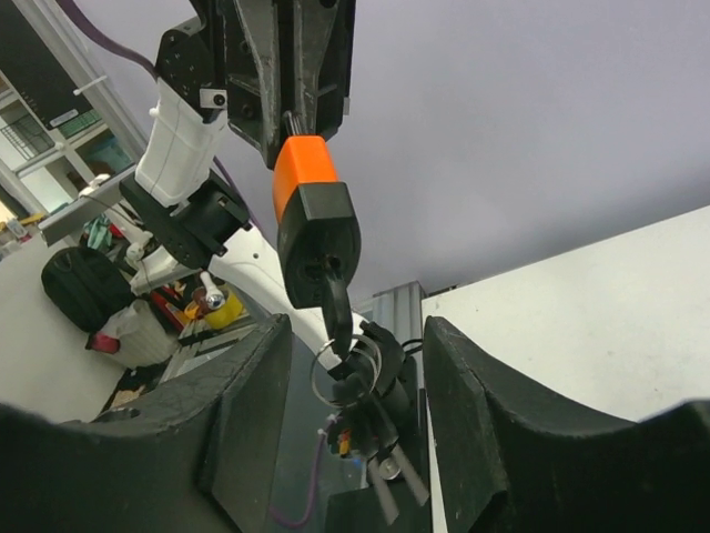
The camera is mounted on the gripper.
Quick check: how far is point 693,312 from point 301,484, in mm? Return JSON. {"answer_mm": 546}
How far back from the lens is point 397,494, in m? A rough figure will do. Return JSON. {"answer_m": 0.56}
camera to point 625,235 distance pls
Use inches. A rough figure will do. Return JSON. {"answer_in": 29}
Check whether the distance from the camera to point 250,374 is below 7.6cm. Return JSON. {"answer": false}
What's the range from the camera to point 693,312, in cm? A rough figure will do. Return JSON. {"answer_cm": 57}
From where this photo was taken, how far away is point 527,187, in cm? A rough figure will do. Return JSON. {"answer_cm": 76}
